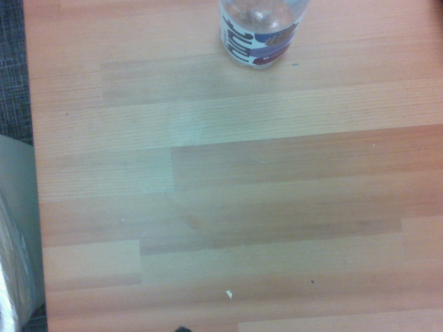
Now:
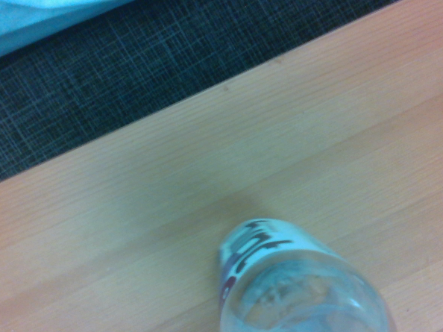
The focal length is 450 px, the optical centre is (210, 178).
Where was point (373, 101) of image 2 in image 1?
out of view
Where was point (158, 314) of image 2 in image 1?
[184, 48]
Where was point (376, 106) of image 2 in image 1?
out of view
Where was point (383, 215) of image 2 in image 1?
[344, 39]
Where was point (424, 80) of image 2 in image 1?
out of view
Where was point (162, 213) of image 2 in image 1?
out of view
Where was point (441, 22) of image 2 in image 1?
out of view
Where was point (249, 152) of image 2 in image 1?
out of view
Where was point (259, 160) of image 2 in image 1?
out of view
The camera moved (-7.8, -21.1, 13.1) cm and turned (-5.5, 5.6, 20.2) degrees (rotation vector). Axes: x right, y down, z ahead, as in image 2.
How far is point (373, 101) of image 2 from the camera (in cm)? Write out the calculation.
Match in image 1: out of view, so can't triangulate
Estimated depth ≈ 26.5 cm
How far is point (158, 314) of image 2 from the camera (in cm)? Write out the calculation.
Match in image 1: (184, 48)
Lens distortion: small
With the camera's turn undone = (184, 48) rotated by (5.5, -5.6, -20.2) degrees = (85, 24)
Disparity in y = 24 − 314 = -290 px
Pixels from centre = 24 − 178 = -154 px
Depth = (focal length × move down − pixels from centre × move ahead) ÷ disparity = (450 × (-21.1) − (-154) × 13.1) ÷ (-290) = (-9495 − (-2017.4)) ÷ (-290) = -7477.6 ÷ (-290) = 25.8 cm
